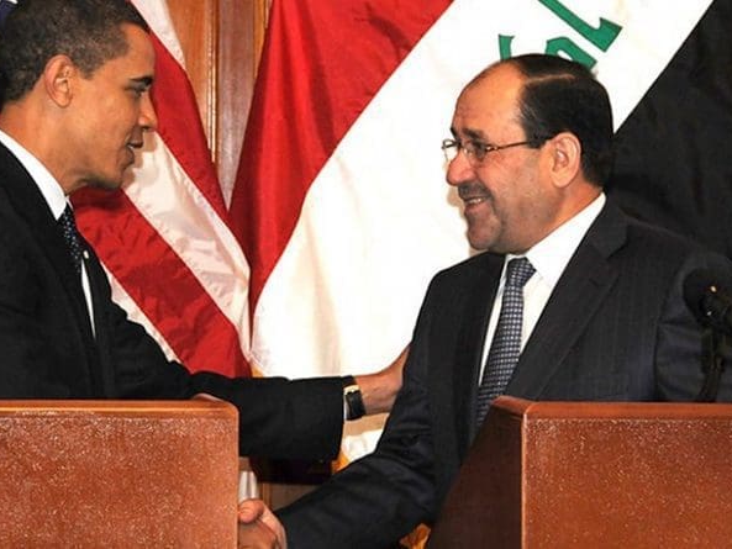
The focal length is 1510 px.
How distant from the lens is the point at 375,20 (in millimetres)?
3850

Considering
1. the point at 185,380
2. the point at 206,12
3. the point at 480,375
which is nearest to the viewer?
the point at 480,375

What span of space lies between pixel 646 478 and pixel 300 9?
2.27 m

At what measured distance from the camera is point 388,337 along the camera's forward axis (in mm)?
3820

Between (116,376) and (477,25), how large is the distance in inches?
52.4

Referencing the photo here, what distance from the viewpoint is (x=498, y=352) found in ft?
9.26

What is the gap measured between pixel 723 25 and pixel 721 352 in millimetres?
1830

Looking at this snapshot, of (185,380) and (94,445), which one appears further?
(185,380)

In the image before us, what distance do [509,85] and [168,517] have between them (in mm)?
1479

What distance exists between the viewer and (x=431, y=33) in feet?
12.7

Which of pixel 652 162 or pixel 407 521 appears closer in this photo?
pixel 407 521

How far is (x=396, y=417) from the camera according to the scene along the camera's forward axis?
302 cm

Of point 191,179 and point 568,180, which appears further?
point 191,179

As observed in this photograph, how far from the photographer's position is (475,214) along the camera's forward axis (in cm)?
301

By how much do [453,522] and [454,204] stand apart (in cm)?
182

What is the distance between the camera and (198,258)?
385 cm

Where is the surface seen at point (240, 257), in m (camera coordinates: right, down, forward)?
(-0.33, -0.04, 3.90)

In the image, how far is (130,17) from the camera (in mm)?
3093

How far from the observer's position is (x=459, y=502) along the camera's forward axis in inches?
81.9

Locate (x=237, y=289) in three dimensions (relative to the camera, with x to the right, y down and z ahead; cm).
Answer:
(-33, 4, 389)

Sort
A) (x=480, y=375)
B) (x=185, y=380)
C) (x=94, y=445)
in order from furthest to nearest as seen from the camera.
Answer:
(x=185, y=380) → (x=480, y=375) → (x=94, y=445)

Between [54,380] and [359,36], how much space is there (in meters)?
1.58

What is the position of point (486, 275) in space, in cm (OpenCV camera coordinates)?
(24, 0, 303)
